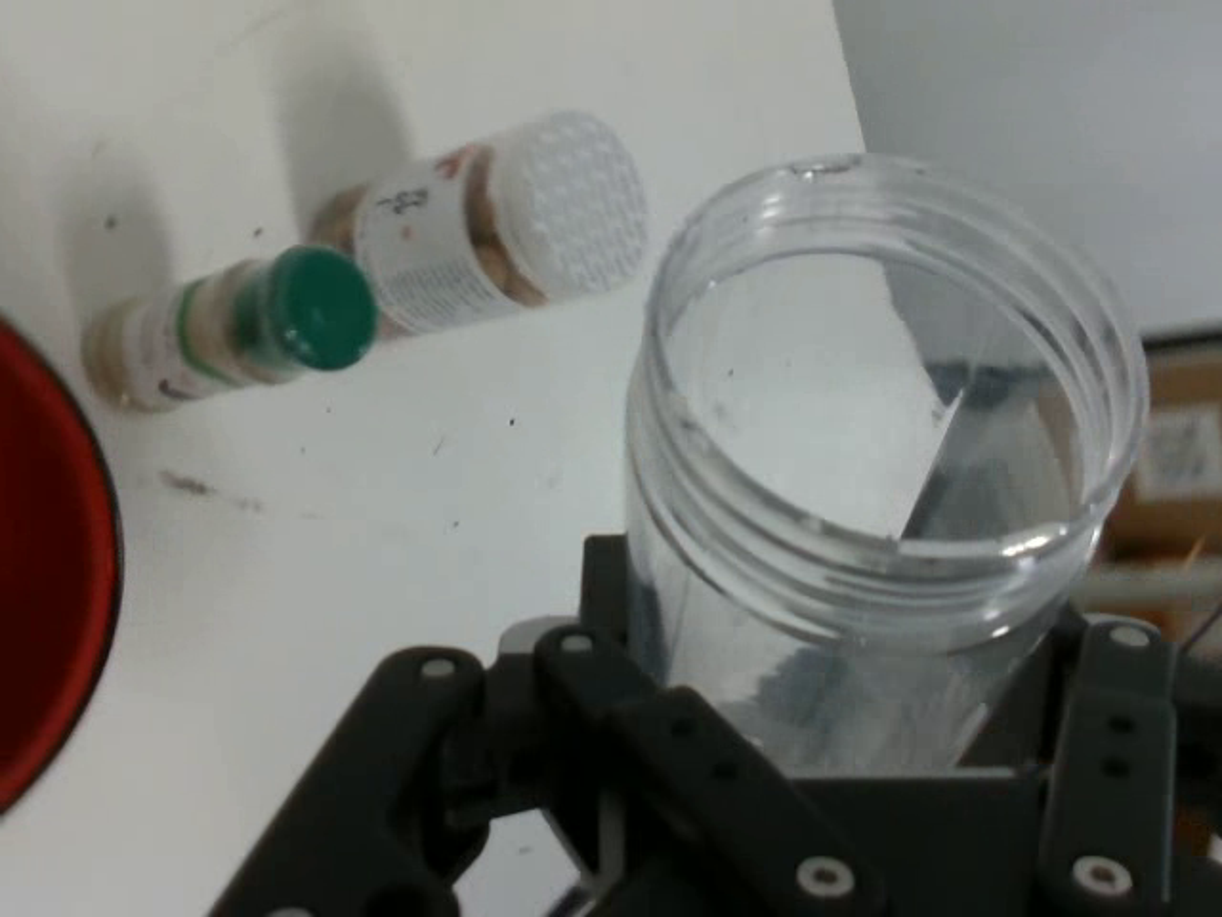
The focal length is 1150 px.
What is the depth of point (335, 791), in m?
0.113
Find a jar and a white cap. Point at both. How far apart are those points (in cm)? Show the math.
Jar: at (520, 220), depth ≈ 37.9 cm
White cap: at (566, 191), depth ≈ 39.0 cm
Offset across the image ≈ 1.9 cm
Depth offset = 39.0 − 37.9 = 1.1 cm
Straight-line distance = √(offset across the image² + depth offset²) = √(1.9² + 1.1²) = 2.2 cm
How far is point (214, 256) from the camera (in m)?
0.419
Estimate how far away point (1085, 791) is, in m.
0.107
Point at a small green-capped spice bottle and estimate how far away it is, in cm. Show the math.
Pixel: (256, 323)
Edge pixels: (216, 273), (242, 386)
Size in pixels = √((242 − 216)² + (386 − 273)²) = 116 px
Actual size ≈ 3.4 cm
Depth = focal length × actual size / size in pixels = 1150 × 3.4 / 116 = 33.7 cm
